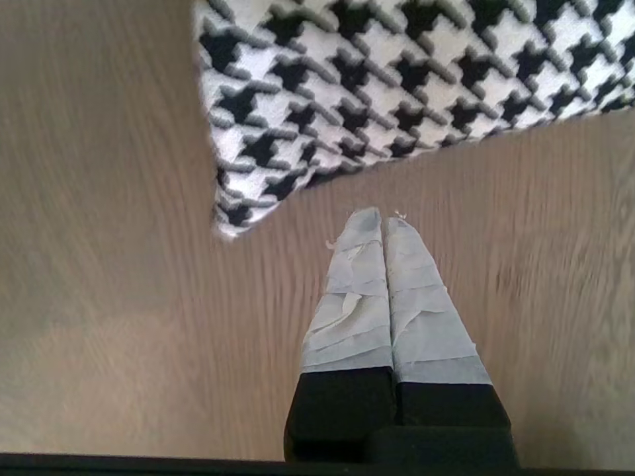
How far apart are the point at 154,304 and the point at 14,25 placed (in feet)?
0.643

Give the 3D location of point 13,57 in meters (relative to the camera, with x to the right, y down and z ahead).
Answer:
(-0.175, -0.104, 0.256)

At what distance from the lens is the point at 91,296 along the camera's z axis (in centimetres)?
32.1

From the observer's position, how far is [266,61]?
0.152 m

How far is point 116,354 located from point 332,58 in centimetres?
29.3

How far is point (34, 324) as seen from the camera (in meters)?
0.319

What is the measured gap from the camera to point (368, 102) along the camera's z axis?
172 mm

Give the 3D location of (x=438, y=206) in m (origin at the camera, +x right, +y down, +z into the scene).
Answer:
(0.103, -0.027, 0.362)

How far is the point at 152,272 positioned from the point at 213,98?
0.669ft

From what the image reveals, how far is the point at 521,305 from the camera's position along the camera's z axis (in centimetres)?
43.5

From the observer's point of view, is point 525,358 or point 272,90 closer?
point 272,90

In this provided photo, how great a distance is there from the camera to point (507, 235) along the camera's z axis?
0.394m

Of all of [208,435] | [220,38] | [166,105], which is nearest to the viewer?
[220,38]

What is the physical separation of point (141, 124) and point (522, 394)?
1.549 feet

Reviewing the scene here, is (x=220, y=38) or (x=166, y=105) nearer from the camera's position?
(x=220, y=38)

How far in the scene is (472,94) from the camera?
0.174 meters

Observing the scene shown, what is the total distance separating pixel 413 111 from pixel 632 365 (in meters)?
0.532

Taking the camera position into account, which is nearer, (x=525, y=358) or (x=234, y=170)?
(x=234, y=170)

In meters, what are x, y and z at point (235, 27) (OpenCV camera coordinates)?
(-0.027, -0.068, 0.141)

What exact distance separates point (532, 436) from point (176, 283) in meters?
0.458

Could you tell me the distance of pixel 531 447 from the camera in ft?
1.689

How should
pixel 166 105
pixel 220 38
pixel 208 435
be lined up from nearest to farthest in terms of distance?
pixel 220 38 < pixel 166 105 < pixel 208 435

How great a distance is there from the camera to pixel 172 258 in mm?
324
